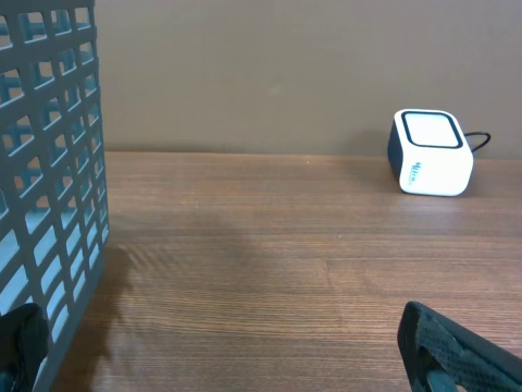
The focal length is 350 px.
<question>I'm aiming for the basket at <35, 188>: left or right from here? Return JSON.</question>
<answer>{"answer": "left"}</answer>
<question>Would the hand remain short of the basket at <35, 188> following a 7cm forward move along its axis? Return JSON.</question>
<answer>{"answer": true}</answer>
